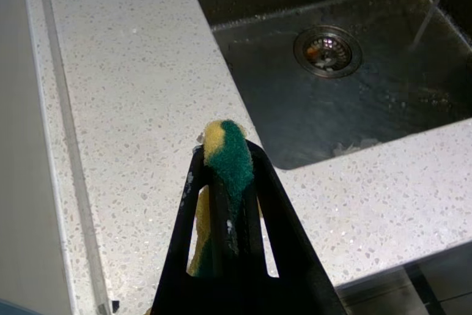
1. If the dark sink basin located at (317, 8) slid sideways at a constant speed, which way, right or left, would get it out of the photo later?
1: right
2: left
2
2. Which direction, left or right, would you tug the drain to get it farther from the middle of the image?
1: right
2: left
1
